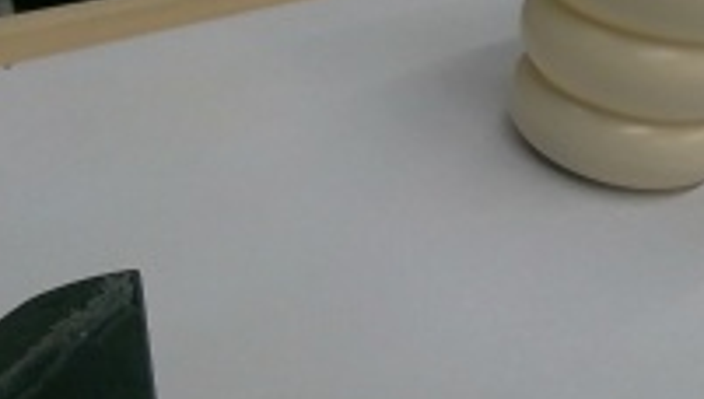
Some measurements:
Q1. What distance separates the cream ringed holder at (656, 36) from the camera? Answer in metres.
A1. 0.260 metres

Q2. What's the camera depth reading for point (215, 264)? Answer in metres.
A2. 0.262 metres

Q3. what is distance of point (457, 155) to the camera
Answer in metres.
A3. 0.320 metres

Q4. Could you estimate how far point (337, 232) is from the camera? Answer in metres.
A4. 0.277 metres

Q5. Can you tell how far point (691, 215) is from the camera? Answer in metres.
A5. 0.294 metres

